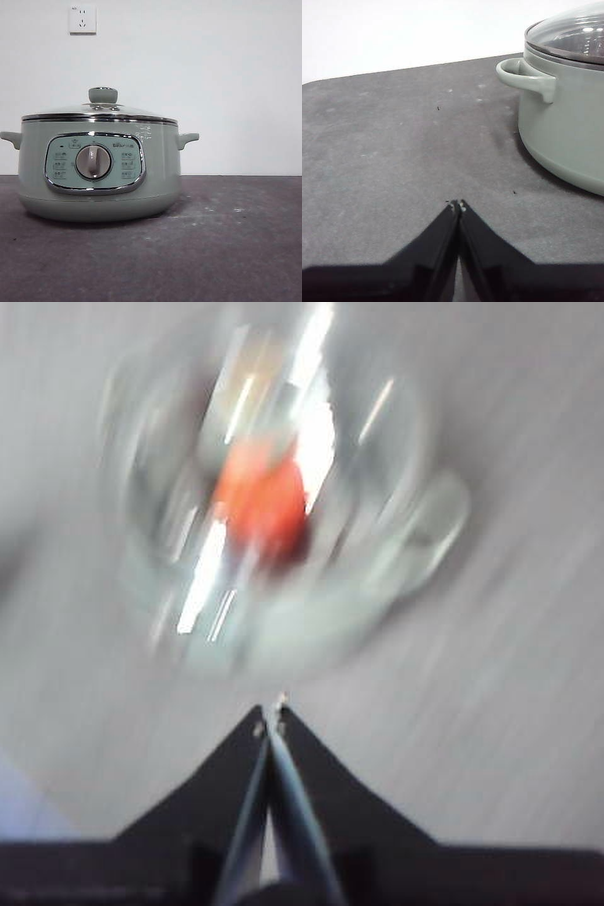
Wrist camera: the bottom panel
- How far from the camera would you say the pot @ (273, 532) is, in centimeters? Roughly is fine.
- 51 cm.
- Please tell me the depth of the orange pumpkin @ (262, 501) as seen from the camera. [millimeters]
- 492 mm.
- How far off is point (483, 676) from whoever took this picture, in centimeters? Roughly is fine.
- 52 cm.
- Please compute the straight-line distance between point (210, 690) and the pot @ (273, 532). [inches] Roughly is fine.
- 6 in.
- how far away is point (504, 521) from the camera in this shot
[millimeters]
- 587 mm.
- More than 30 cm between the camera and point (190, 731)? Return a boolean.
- True
